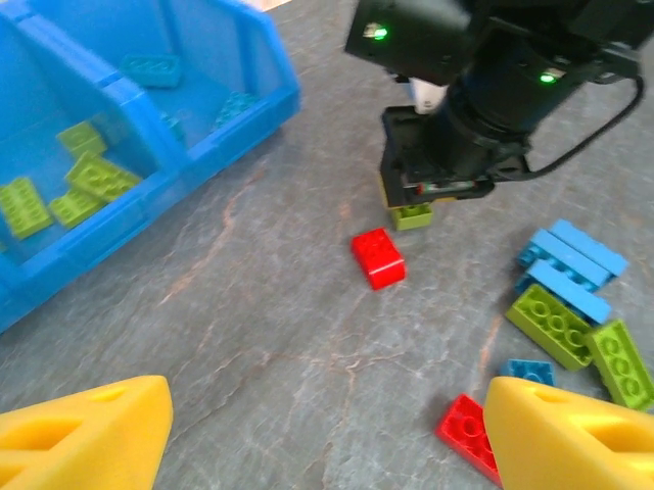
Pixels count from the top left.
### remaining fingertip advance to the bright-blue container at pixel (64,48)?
31 centimeters

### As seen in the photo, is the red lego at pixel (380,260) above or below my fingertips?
above

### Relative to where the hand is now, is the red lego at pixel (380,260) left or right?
right

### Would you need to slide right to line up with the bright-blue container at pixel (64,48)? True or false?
false

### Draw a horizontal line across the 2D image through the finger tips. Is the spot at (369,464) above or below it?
below

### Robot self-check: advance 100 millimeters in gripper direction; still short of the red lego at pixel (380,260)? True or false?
true

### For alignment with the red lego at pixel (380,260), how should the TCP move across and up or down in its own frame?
5 centimeters to the right, 9 centimeters down

